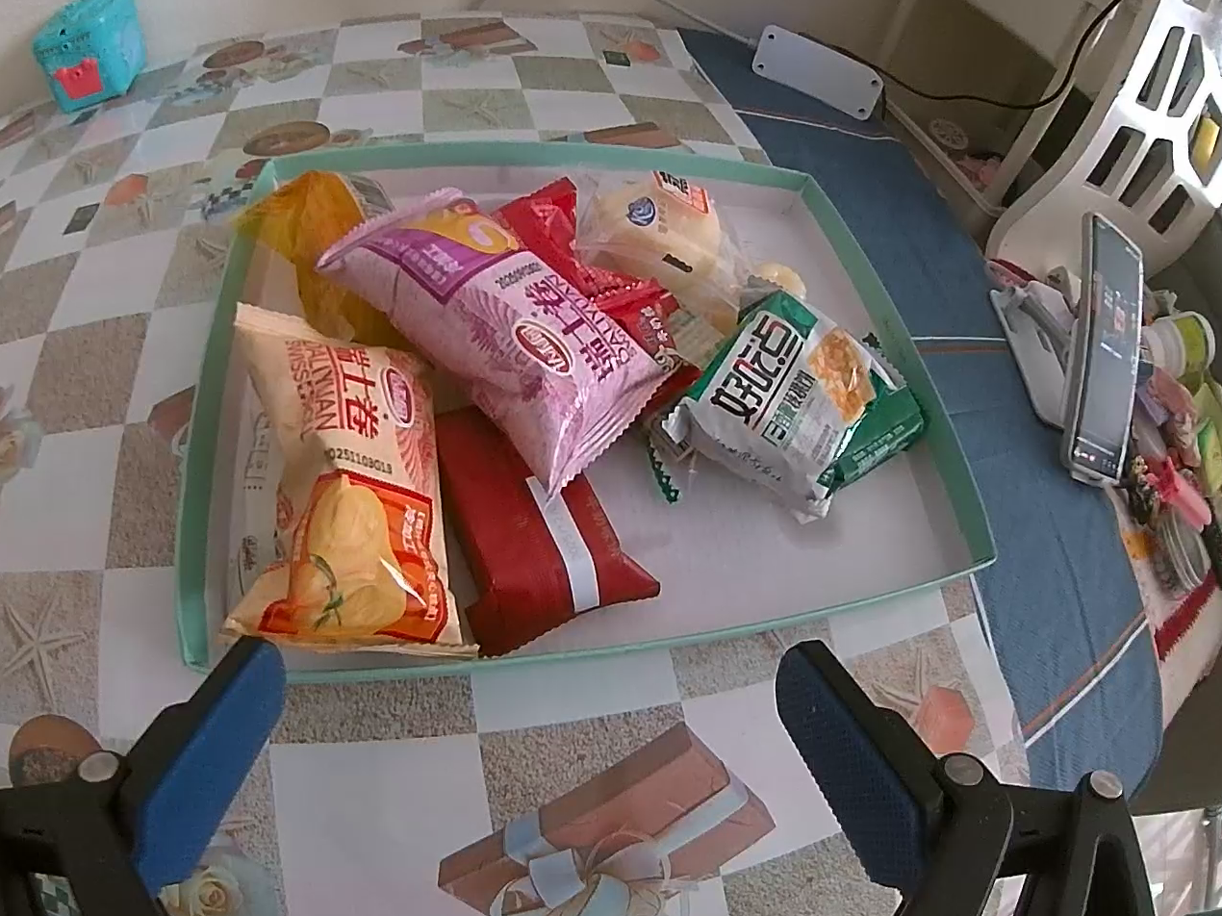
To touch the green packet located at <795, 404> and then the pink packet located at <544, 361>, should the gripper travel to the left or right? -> Left
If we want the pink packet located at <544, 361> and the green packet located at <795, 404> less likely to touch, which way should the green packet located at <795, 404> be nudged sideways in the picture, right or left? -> Right
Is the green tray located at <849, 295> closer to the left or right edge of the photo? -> Right
